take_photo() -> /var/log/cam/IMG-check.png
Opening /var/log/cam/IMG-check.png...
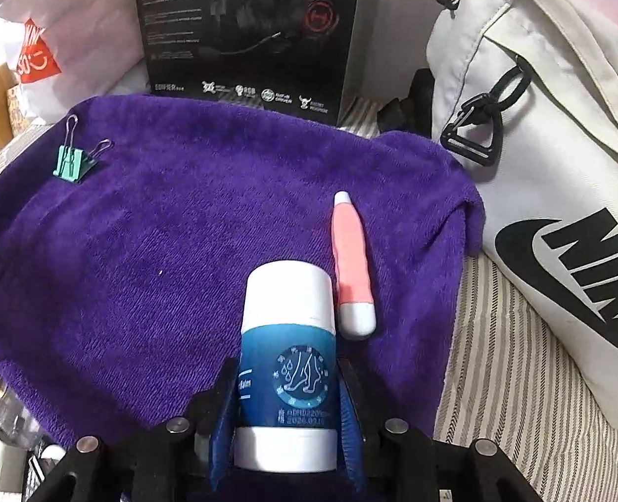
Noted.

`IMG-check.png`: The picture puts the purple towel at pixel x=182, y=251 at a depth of 15.3 cm.
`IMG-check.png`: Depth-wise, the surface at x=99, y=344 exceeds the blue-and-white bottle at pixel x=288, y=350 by 2.4 cm.
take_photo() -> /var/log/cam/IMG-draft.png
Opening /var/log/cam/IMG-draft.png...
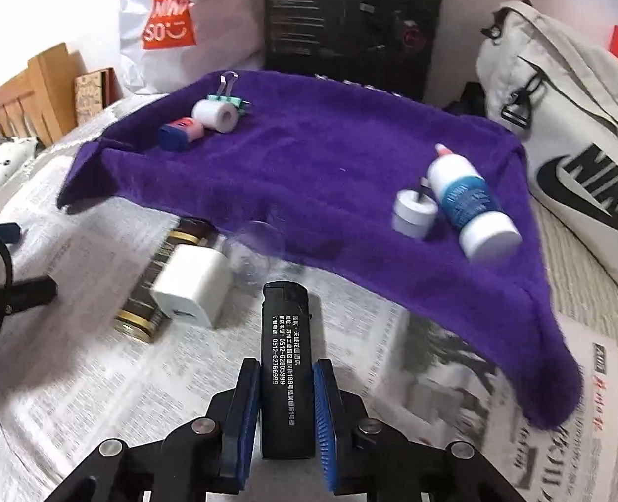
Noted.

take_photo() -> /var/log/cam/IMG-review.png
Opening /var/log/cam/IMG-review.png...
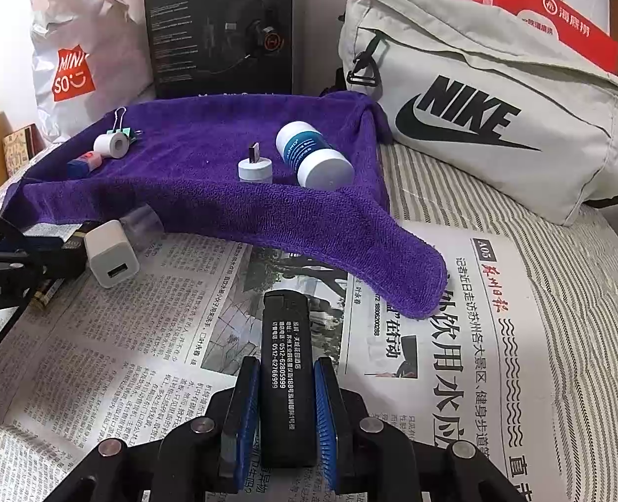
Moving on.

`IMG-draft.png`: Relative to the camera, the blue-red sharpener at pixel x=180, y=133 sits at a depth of 22.7 cm.
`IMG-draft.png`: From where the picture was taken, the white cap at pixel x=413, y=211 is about 16.0 cm away.
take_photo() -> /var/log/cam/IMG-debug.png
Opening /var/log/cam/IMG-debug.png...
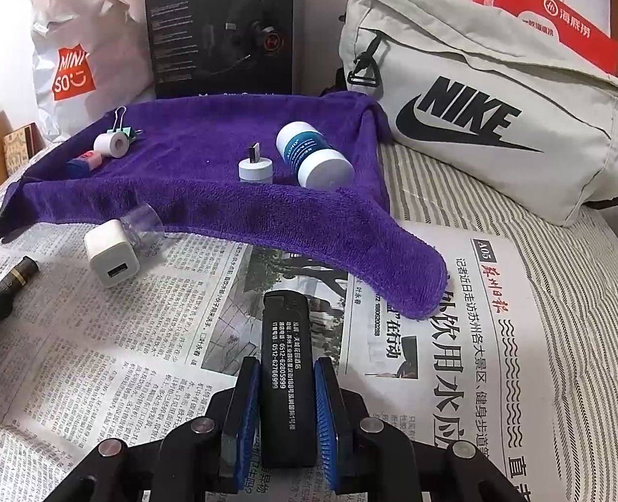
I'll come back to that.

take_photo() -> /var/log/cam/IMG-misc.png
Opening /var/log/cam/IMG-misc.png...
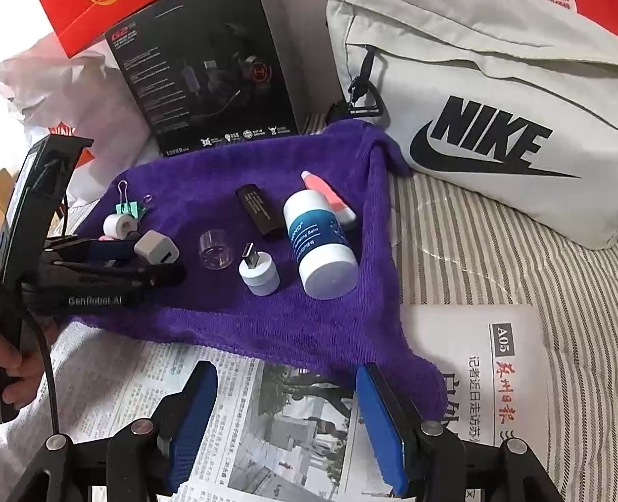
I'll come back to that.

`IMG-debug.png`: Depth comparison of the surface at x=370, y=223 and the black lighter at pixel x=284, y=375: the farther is the surface at x=370, y=223.
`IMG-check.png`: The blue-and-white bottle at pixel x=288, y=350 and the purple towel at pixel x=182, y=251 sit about 9.2 cm from each other.
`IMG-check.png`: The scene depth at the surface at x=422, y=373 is 10.0 cm.
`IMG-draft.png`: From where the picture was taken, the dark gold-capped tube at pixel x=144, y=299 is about 13.2 cm away.
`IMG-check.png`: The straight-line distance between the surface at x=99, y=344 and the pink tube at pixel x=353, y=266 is 13.0 cm.
